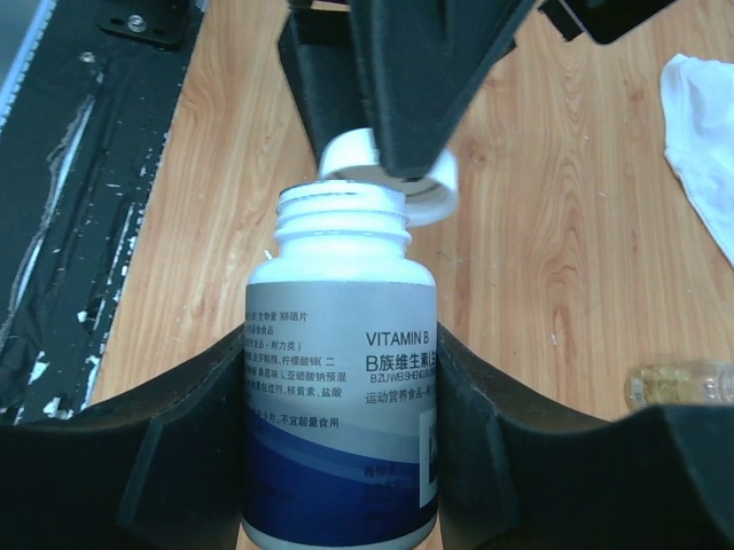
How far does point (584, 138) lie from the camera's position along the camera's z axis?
1.517 feet

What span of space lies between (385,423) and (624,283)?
0.403 m

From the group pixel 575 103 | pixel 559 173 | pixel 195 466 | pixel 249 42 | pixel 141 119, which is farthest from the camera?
pixel 575 103

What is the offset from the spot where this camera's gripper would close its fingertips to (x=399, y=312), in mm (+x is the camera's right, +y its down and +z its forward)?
(14, -11, -49)

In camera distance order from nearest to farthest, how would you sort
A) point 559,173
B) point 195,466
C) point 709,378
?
point 195,466, point 709,378, point 559,173

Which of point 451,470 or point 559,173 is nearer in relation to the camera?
point 451,470

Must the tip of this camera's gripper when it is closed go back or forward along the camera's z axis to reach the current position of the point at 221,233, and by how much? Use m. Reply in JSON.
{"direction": "forward", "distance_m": 0.207}

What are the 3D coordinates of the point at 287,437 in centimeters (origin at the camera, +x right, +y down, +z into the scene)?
(-1.7, 3.6, 9.7)

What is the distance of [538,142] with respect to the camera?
1.470 feet

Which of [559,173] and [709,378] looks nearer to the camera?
[709,378]

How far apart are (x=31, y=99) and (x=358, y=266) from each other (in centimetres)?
39.2

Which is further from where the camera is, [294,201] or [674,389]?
[674,389]

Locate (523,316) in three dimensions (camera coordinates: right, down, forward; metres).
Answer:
(0.139, 0.039, 0.387)

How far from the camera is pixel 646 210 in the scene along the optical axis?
450mm

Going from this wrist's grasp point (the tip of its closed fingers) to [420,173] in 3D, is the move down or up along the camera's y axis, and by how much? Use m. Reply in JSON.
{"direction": "up", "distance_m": 0.044}

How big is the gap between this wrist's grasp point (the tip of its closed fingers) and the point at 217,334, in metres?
0.212

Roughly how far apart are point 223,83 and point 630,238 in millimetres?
413

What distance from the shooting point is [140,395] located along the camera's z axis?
0.085 metres

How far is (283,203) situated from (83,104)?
349 mm

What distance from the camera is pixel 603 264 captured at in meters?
0.420

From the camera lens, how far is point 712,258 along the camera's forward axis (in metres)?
0.448

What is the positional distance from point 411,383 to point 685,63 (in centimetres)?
58.4

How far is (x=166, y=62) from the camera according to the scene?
1.280ft

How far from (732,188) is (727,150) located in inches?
1.90

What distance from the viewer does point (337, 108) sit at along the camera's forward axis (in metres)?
0.144

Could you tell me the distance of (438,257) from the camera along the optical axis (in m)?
0.388

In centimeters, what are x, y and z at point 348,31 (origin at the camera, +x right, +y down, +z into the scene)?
(-0.5, -8.3, 15.3)
